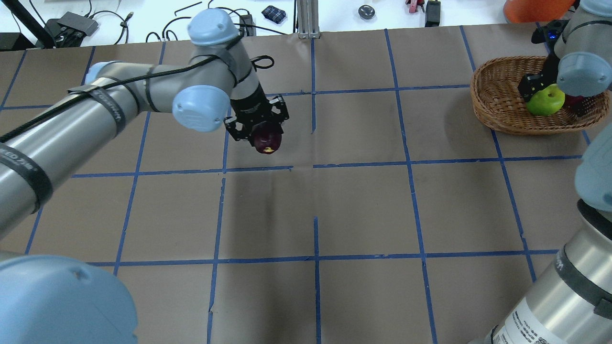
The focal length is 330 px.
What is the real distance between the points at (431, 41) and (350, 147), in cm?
45.6
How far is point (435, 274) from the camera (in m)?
0.76
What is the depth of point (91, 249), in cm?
82.9
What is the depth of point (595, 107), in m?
0.85
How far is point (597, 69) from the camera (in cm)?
55.1
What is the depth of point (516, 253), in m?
0.77
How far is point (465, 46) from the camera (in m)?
1.02
